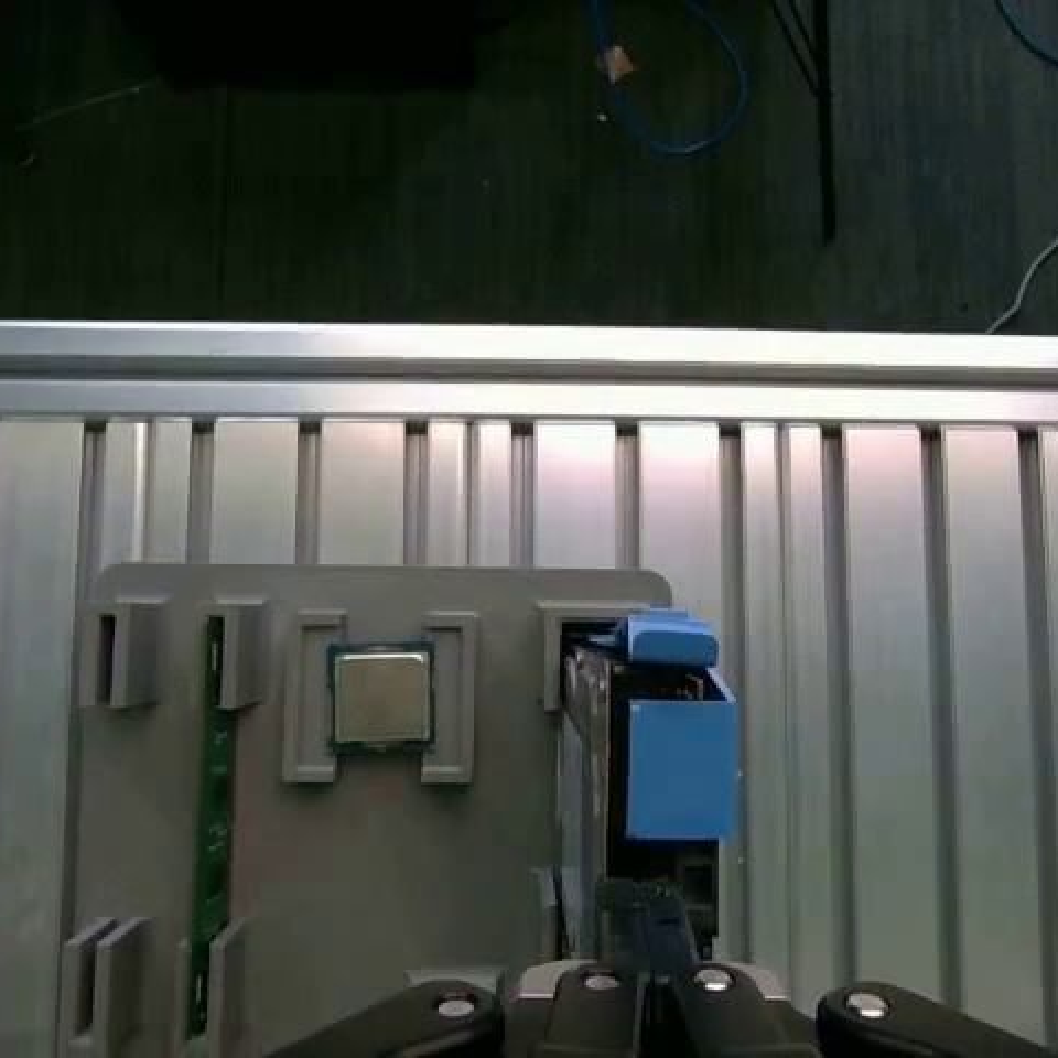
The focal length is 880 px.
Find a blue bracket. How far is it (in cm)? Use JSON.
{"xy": [673, 752], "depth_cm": 16.5}
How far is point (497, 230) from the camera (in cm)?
116.5
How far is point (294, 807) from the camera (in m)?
0.30
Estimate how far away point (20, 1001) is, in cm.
30.0
